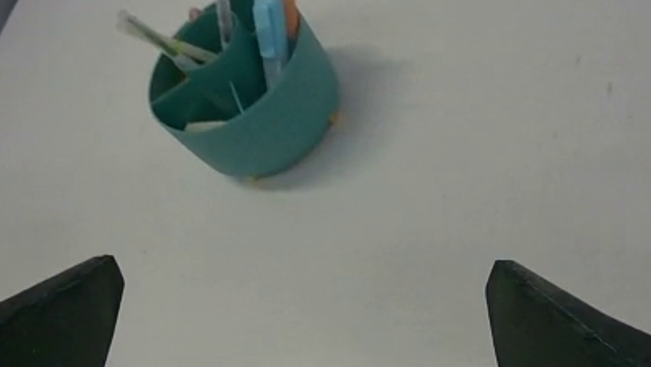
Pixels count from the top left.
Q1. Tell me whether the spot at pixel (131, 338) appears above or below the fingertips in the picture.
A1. below

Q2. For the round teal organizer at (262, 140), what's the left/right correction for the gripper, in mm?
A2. left 46

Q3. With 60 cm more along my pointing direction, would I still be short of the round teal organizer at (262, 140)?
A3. no

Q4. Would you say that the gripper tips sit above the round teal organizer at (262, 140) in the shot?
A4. no

